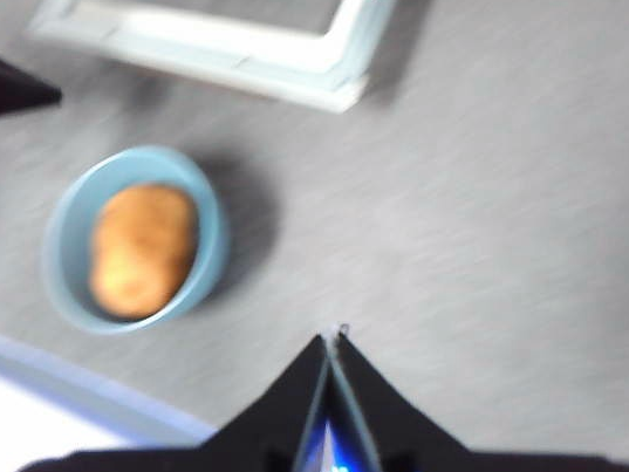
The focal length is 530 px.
From the viewpoint of this photo, the spot at pixel (x=200, y=12) is 447 mm away.
In this image, the depth of the spot at pixel (x=453, y=321) is roughly 314 mm.
The distance from the camera to the spot at pixel (x=180, y=148) is 415 mm.
The distance from the camera to the spot at pixel (x=14, y=351) minus the distance to the spot at pixel (x=336, y=209) comes out to 58 mm.
The camera sees the spot at pixel (x=193, y=79) at a depth of 431 mm.
Going straight from the spot at pixel (x=200, y=12) to the spot at pixel (x=336, y=209) covers 218 mm.
In camera coordinates, the spot at pixel (x=143, y=110) has a depth of 437 mm.
